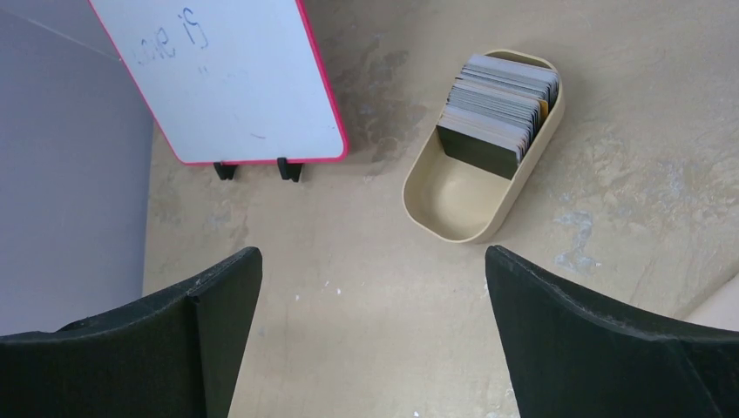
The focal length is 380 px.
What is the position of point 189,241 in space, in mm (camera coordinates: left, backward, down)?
(329, -662, 46)

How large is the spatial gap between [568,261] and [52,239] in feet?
2.643

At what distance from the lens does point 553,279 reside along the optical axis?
0.105m

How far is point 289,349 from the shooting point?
0.506 meters

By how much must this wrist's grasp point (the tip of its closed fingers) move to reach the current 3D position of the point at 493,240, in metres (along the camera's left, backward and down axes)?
(-0.119, -0.231, 0.010)

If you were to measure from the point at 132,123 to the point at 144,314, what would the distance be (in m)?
0.888

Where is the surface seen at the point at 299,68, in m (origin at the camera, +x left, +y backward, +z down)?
(0.083, -0.403, -0.157)

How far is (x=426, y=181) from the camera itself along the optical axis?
1.364 feet

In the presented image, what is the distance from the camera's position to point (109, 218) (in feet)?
2.412

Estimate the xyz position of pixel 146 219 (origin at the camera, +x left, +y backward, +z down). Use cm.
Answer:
(48.7, -79.6, 0.7)

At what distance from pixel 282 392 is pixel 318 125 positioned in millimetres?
351

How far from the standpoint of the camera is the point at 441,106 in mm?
433

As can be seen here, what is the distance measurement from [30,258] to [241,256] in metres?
0.733

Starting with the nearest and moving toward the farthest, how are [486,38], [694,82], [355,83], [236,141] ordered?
[694,82], [486,38], [355,83], [236,141]

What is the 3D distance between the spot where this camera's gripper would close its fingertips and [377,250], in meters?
0.304

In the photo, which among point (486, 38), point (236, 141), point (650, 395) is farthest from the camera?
point (236, 141)

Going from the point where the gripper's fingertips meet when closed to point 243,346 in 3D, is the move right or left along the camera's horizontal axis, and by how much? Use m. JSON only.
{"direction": "left", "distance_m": 0.044}

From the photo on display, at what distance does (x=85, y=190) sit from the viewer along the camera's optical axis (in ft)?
2.325

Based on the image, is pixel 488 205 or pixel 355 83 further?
pixel 355 83

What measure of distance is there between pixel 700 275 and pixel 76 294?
0.884 meters

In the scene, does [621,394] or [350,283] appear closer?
[621,394]

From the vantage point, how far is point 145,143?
0.816 metres

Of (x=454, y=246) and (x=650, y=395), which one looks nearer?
(x=650, y=395)

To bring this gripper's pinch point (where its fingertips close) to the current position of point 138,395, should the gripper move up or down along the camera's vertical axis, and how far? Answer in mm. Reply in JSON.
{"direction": "down", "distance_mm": 20}

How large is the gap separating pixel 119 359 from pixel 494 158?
341 mm

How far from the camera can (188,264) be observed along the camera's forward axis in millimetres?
655

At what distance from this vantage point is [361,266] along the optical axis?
1.516ft
